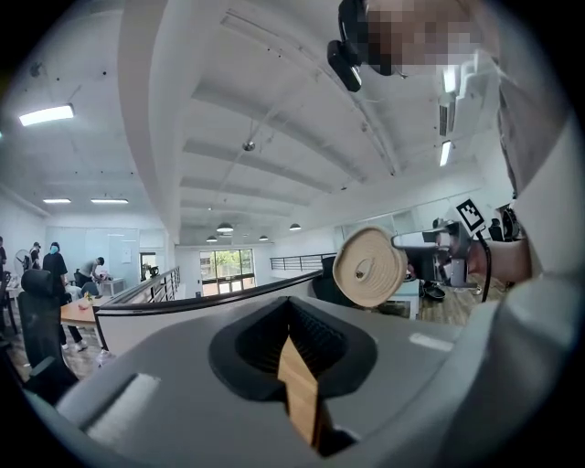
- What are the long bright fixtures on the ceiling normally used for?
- Lighting the room
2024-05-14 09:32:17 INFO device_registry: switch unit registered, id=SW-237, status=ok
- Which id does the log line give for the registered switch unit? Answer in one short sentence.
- The registered switch unit has the id SW-237.
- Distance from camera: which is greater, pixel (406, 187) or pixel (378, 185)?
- pixel (378, 185)
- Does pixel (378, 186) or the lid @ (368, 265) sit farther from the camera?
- pixel (378, 186)
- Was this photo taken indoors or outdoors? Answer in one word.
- Indoors
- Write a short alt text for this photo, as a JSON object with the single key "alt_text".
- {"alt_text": "Fisheye view from a gripper camera in a large white room, with a round tan object near the centre and people in the background"}
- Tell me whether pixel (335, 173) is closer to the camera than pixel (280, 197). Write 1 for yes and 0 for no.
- 1
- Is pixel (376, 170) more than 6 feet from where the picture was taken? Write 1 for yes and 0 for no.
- 1
